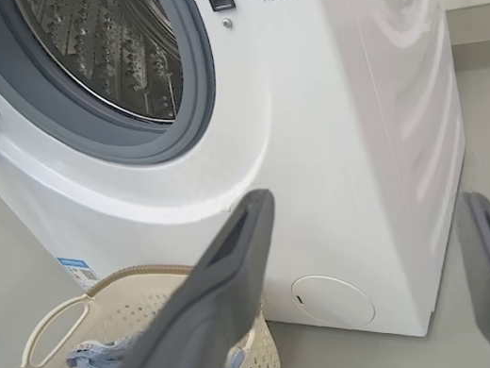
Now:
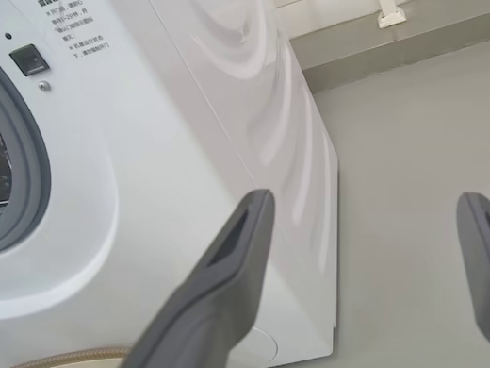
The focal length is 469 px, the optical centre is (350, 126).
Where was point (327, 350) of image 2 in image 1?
[421, 332]
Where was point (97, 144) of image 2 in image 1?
[261, 87]
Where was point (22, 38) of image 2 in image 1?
out of view
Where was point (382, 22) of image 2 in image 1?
out of view
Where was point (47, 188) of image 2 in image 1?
[208, 116]
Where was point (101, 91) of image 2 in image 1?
[278, 37]
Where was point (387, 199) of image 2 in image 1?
out of view
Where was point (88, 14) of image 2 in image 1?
out of view
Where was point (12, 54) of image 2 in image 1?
out of view
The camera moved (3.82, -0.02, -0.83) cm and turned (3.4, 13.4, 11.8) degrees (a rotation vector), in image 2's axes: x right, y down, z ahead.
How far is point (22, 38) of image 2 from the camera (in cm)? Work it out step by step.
Match in image 1: out of view, so can't triangulate
Depth by eye ≈ 33.9 cm
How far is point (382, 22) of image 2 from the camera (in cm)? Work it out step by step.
Match in image 1: out of view, so can't triangulate
Depth by eye ≈ 111.7 cm
